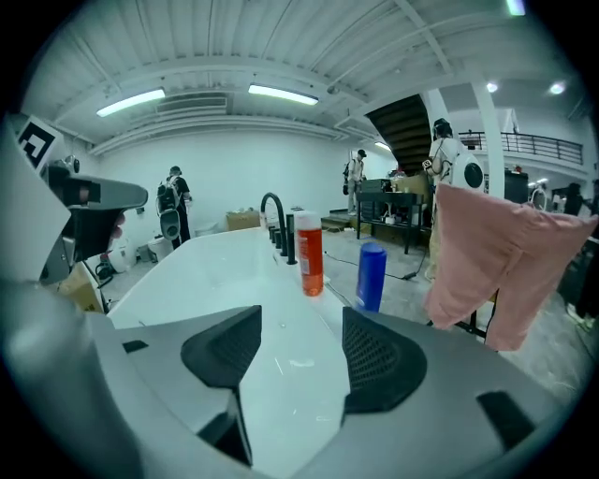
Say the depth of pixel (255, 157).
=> 3.00 m
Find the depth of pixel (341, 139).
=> 3.88 m
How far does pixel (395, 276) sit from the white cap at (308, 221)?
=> 1.53 m
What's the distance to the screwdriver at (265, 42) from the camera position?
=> Not visible
